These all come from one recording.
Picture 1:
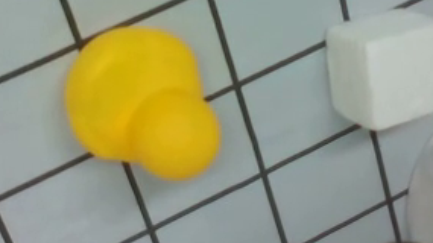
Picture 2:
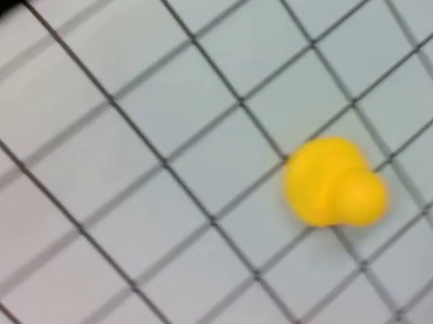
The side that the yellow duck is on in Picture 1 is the left.
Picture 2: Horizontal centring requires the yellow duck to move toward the left.
